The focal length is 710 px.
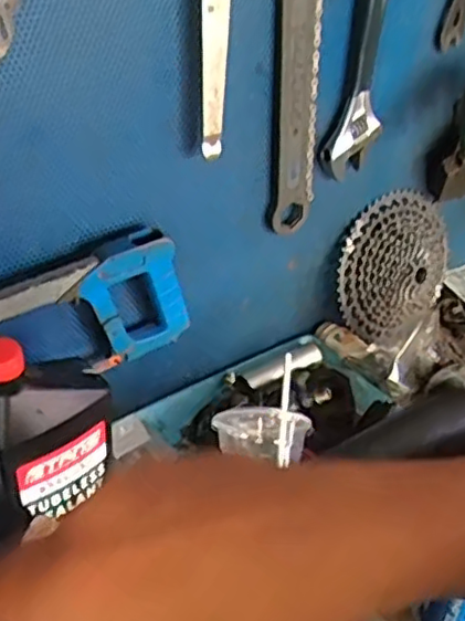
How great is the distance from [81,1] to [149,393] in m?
0.412

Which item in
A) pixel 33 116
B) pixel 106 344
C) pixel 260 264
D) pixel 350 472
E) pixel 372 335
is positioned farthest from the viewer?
pixel 372 335

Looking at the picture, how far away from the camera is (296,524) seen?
230 mm

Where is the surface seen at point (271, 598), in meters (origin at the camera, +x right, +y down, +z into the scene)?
(0.012, 0.091, 0.220)

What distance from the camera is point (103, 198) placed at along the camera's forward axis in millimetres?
618

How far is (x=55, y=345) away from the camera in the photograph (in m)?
0.651

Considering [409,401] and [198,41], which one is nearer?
[198,41]

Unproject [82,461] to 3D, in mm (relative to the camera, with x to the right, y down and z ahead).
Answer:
(-128, 128, 601)

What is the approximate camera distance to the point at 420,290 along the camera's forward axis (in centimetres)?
87.2

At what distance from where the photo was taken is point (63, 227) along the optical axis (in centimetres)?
60.9

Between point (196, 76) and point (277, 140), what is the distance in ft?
0.415

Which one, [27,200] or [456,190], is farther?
[456,190]

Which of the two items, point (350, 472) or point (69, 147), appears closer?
point (350, 472)

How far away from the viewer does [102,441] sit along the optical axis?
603mm

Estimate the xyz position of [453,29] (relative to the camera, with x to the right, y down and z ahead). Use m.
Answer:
(0.234, -0.298, 0.749)

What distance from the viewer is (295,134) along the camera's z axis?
68.8cm

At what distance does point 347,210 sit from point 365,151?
7.5cm

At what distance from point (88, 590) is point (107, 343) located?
0.457 m

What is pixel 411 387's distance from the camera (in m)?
0.818

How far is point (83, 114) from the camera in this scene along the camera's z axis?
0.572m

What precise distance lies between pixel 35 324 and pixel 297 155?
302 millimetres

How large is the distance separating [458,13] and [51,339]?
20.95 inches

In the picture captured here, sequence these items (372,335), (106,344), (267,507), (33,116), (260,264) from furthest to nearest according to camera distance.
(372,335) → (260,264) → (106,344) → (33,116) → (267,507)
